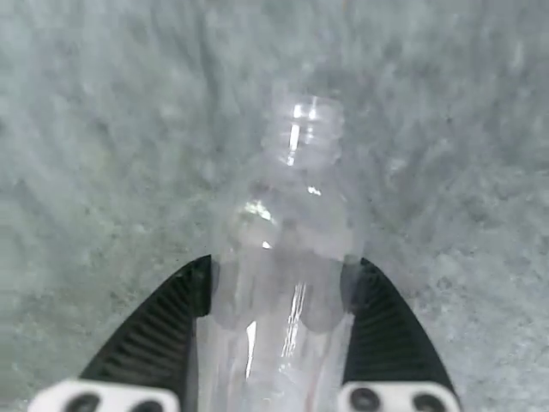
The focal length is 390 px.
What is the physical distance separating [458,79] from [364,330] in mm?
72

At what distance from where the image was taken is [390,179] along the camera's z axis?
0.12 m

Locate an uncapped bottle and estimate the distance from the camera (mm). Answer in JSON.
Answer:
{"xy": [300, 145], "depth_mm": 108}

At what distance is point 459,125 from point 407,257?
46 millimetres

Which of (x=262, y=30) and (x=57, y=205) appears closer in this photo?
(x=262, y=30)

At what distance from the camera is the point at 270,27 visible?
102 millimetres

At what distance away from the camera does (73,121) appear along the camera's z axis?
0.11 metres

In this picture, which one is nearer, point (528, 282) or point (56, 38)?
point (56, 38)

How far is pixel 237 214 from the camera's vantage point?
0.12 meters

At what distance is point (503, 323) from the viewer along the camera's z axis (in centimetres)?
14.1

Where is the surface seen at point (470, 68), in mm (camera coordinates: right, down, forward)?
(50, -37, 104)

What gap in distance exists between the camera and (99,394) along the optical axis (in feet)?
0.23

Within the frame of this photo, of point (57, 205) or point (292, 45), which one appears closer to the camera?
point (292, 45)

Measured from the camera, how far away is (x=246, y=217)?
0.12 meters

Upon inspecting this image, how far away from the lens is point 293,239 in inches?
4.68

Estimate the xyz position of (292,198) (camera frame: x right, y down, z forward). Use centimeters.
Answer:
(0.3, -0.2, 11.5)

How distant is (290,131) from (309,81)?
1.5 cm
